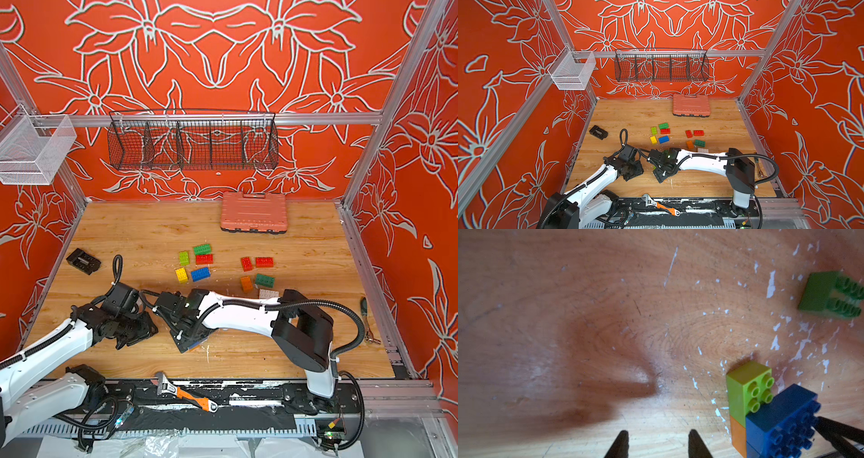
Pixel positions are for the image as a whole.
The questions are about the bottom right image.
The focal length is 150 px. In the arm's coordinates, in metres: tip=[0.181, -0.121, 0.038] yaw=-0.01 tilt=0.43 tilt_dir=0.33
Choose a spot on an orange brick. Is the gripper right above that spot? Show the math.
Orange brick: at (737, 439)
Going straight down, the gripper lands at: (644, 412)
Error right in the picture ~ 0.100 m
Error up in the picture ~ -0.057 m
Picture right, in the arm's axes = (cos(yaw), sin(yaw)) = (cos(-0.01), sin(-0.01)) = (1.000, -0.010)
Picture up, in the arm's axes = (-sin(yaw), cos(yaw)) = (0.010, 1.000)
Move = error right * picture right + error up * picture up = 0.100 * (1.000, -0.010) + (-0.057) * (0.010, 1.000) = (0.099, -0.058) m
Goal = tip + move = (0.181, -0.121) + (0.099, -0.058) = (0.280, -0.179) m
Length of the move = sqrt(0.099**2 + (-0.058)**2) = 0.115 m
Lined up (within 0.02 m)? 0.115 >= 0.02, so no
